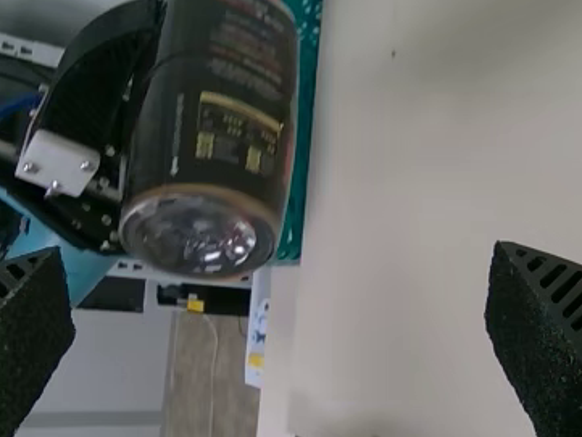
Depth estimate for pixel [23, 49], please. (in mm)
1188
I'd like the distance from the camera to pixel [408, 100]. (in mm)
580
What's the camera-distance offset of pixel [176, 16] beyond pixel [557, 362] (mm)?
177
